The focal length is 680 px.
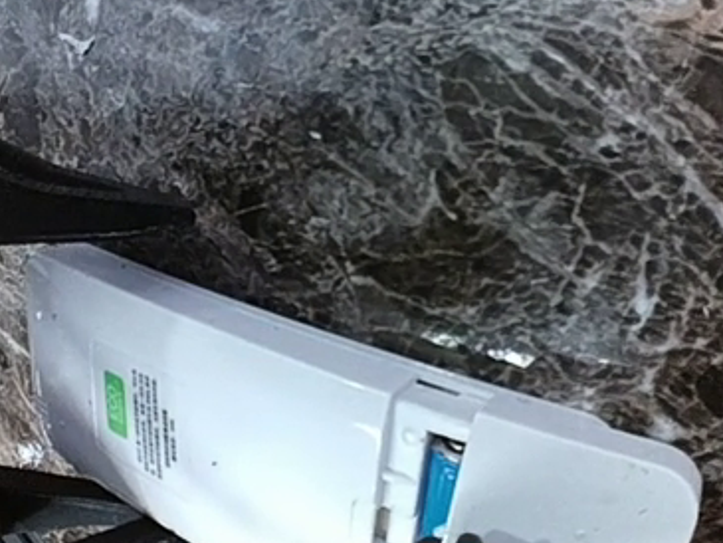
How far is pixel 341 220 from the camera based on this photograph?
12.3 centimetres

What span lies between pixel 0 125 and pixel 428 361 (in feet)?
0.523

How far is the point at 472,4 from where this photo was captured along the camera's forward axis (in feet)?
0.333

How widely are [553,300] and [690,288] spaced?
0.022 m

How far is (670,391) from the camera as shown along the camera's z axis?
9.5 cm

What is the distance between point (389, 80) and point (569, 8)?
0.110ft

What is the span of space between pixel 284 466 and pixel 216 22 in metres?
0.089

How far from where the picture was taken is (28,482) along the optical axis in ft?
0.518

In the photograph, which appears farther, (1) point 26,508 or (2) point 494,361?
(1) point 26,508

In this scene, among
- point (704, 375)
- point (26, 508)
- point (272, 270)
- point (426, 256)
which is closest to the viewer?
point (704, 375)

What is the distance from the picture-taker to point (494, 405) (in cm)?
10.1

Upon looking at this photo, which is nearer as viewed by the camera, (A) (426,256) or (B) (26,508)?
(A) (426,256)

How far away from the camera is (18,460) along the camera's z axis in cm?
22.8

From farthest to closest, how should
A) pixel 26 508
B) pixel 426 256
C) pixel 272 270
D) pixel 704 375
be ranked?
pixel 26 508 → pixel 272 270 → pixel 426 256 → pixel 704 375

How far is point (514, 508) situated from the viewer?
0.095m

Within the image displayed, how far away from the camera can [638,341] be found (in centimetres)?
9.7

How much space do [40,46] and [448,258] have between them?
0.138m

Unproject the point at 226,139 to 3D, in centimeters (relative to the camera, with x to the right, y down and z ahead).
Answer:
(-2.8, -2.7, 13.6)

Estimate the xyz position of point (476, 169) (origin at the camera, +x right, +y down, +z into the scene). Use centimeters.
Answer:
(1.8, -1.6, 10.7)

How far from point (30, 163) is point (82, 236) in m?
0.030

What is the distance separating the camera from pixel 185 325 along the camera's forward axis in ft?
0.410

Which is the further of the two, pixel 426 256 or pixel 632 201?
pixel 426 256

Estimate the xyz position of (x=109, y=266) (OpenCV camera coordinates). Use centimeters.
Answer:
(-5.5, 0.0, 14.3)
